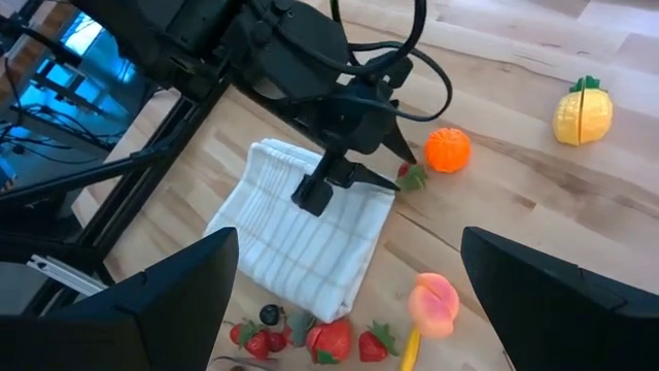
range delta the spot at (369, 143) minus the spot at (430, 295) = -4.6 cm
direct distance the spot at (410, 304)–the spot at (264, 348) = 18.7 cm
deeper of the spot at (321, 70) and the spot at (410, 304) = The spot at (410, 304)
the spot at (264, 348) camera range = 40.0 cm
